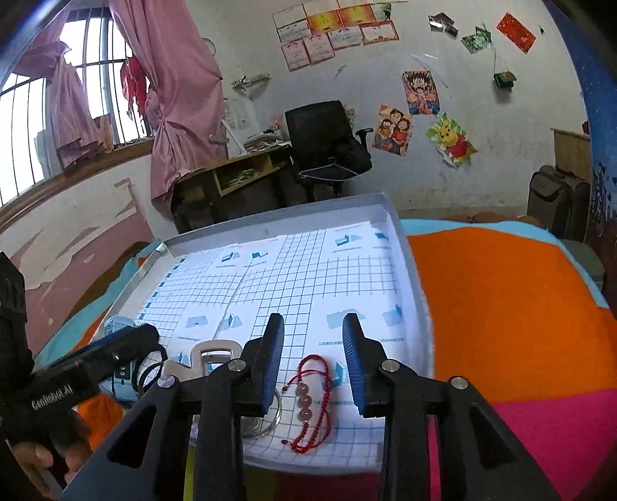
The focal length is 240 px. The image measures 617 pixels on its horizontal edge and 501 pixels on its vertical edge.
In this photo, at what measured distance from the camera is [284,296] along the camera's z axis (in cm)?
19.1

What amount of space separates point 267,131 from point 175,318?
1.822m

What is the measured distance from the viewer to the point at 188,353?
6.75 inches

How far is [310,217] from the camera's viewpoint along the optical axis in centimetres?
27.3

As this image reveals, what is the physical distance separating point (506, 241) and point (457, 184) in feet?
5.771

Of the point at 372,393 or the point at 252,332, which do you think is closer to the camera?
the point at 372,393

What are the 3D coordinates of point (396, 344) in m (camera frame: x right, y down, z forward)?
(0.052, 0.053, 0.134)

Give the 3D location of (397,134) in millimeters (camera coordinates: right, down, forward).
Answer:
(647, -948, 1536)

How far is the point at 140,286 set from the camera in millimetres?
257

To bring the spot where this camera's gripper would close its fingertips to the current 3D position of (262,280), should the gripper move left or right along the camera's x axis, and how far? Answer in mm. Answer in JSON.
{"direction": "left", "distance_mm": 47}

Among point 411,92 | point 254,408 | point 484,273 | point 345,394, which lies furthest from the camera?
point 411,92

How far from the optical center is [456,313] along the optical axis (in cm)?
14.9

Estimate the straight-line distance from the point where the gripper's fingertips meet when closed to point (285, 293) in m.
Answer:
0.070

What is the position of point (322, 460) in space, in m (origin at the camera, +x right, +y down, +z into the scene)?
(0.005, 0.104, 0.089)

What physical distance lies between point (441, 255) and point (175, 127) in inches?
57.14

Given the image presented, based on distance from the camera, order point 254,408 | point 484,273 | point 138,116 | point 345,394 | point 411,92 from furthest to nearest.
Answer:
point 411,92 → point 138,116 → point 484,273 → point 345,394 → point 254,408

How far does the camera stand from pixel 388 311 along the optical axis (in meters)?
0.155

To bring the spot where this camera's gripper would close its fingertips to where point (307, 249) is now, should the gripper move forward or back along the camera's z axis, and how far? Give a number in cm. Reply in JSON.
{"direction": "forward", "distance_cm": 11.0}

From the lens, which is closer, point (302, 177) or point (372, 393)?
point (372, 393)

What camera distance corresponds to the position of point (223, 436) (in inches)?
1.76

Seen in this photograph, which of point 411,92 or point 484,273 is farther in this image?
point 411,92

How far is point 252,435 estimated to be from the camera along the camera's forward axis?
0.104 m

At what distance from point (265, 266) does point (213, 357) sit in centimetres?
11.2

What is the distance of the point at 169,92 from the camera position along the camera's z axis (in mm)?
934

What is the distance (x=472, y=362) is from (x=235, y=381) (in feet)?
0.456

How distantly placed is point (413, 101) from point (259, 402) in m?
1.945

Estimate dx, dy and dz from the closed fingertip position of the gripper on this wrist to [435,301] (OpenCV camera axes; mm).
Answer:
(95, -3, 35)
